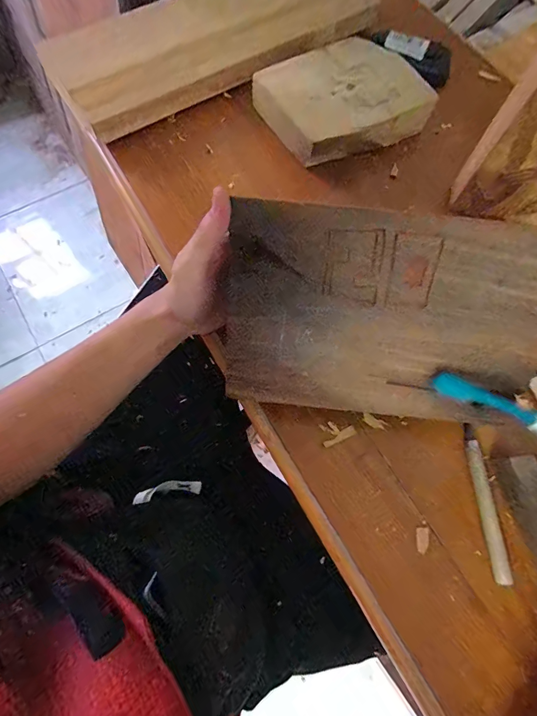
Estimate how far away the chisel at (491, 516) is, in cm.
29.4
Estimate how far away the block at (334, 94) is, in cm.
41.1
